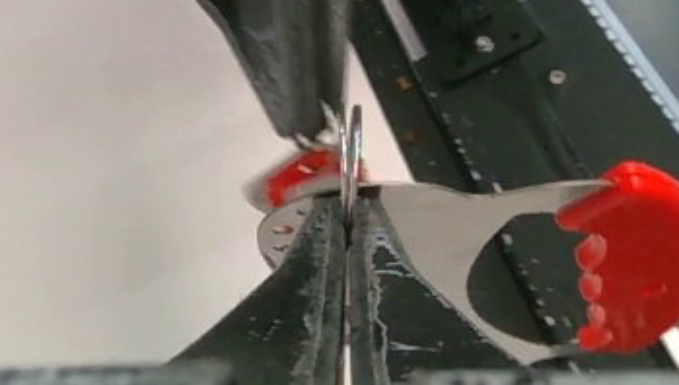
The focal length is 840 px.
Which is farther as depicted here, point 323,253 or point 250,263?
point 250,263

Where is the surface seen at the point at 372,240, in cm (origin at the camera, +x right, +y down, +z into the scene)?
(0.5, 0.7, 12.3)

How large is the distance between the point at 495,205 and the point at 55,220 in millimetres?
511

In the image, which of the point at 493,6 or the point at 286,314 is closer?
the point at 286,314

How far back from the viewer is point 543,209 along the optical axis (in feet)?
0.50

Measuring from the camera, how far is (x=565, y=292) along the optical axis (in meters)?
0.47

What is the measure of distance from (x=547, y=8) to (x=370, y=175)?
0.16 meters

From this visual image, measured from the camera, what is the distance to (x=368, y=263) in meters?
0.11

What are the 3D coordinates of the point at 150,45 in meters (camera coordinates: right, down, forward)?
(-0.148, -0.116, 0.654)

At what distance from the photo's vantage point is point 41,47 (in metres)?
0.69

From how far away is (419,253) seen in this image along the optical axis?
0.495 feet

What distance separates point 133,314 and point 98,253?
0.06m

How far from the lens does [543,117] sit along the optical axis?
0.51m

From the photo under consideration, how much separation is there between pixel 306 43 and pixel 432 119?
39.8 cm

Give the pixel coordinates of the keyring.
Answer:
(355, 158)

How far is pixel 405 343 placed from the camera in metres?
0.09

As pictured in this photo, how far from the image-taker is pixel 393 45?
0.59 meters

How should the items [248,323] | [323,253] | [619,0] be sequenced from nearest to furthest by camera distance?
[248,323] → [323,253] → [619,0]
